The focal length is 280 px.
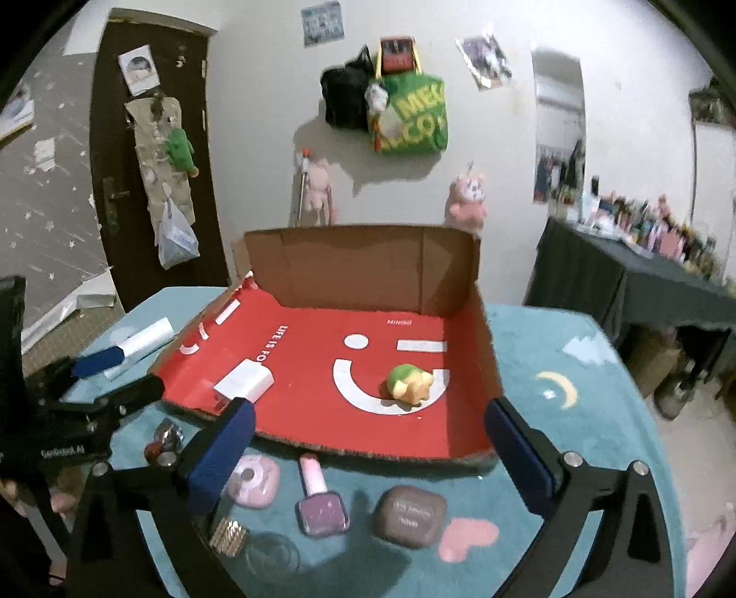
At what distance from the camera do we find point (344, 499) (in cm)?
19.8

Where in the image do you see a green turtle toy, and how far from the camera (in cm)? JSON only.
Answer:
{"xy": [410, 382], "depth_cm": 26.8}

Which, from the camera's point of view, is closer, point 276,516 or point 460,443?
point 276,516

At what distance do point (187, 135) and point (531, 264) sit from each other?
1966 mm

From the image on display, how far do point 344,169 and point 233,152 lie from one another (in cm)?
66.3

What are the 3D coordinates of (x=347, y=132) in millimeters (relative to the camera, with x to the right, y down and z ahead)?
(-99, -881, 1116)

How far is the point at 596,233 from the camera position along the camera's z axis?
85.5 centimetres

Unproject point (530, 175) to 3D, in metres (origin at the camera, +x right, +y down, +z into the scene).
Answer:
(0.770, -0.685, 1.060)

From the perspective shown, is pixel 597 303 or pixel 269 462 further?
pixel 597 303

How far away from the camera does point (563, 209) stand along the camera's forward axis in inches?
41.16

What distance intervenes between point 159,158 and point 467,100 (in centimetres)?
143.5

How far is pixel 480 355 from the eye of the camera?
286mm

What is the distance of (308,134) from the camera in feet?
3.759

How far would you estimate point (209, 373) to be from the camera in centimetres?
31.1

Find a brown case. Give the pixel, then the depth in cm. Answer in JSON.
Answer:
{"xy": [410, 515], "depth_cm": 16.9}

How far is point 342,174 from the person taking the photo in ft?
4.062

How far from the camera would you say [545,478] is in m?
0.058

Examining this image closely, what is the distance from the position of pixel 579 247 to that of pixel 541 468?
3.790 feet

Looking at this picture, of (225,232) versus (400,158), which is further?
(225,232)
